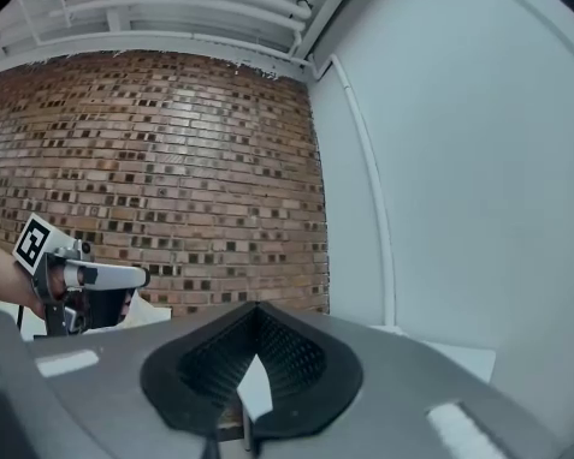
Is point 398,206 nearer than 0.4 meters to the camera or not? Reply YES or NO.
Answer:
NO
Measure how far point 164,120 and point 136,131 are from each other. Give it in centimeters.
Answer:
16
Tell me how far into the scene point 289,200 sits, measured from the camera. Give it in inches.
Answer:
40
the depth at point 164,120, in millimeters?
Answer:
744
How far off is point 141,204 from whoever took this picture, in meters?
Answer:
0.67
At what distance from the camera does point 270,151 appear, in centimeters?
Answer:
101
